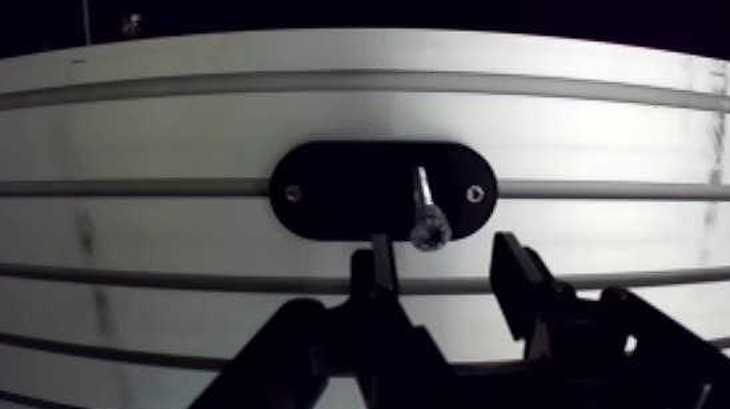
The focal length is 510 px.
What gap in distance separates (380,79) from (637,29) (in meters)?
0.135

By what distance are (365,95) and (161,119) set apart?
9.9cm

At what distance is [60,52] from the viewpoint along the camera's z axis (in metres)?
0.221

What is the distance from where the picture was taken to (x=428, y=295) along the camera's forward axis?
25.4 centimetres

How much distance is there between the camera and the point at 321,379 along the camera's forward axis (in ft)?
0.425

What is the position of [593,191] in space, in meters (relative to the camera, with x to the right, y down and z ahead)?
(0.117, -0.007, 0.244)

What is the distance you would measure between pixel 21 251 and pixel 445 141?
244 mm

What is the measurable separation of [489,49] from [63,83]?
213mm

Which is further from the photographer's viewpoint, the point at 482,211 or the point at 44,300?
the point at 44,300

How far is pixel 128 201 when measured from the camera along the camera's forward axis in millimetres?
241

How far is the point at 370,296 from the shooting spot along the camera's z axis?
134 mm

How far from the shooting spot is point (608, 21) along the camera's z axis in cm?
22.2

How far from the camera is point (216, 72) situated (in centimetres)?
22.6

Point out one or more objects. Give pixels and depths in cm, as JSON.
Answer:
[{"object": "black oval holder", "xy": [332, 189], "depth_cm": 22.7}, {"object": "bolt", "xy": [424, 209], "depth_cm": 19.3}]

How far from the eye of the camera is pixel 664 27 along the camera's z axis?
0.726ft

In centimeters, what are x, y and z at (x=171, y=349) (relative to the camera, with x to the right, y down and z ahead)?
(-10.7, 8.1, 26.2)

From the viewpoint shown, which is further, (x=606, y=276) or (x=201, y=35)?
(x=606, y=276)
